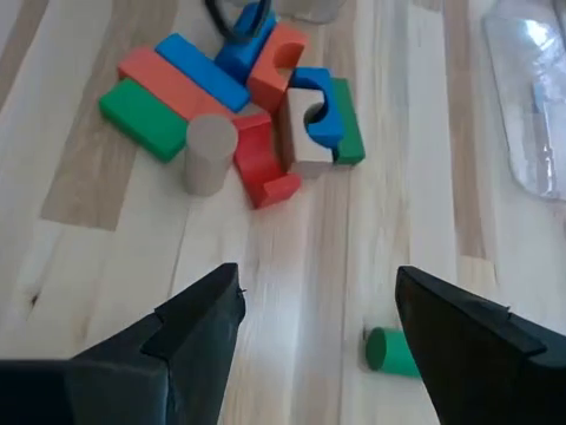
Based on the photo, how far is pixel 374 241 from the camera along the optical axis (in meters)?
0.30

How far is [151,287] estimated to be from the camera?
246mm

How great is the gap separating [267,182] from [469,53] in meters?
0.29

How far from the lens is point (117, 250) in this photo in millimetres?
248

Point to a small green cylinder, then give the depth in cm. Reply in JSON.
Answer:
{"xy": [389, 352], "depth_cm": 25.2}

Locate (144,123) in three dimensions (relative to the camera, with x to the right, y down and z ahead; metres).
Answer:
(-0.096, -0.062, 0.265)

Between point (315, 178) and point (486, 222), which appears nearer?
point (315, 178)

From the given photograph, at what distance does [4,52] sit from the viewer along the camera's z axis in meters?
0.27

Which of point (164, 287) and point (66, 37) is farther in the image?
point (66, 37)

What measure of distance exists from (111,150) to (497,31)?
43.1 cm

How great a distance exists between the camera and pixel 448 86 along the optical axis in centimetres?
38.0

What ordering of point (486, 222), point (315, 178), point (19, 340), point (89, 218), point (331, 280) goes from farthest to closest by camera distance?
point (486, 222)
point (315, 178)
point (331, 280)
point (89, 218)
point (19, 340)

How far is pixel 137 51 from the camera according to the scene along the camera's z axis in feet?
0.92

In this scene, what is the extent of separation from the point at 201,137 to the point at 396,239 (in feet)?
0.58

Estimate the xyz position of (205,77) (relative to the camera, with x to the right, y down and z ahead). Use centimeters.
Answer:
(-5.9, -10.2, 29.0)

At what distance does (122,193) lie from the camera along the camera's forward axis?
26.0 centimetres

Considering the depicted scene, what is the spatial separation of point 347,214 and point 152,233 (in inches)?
5.76

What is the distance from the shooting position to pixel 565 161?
391 mm
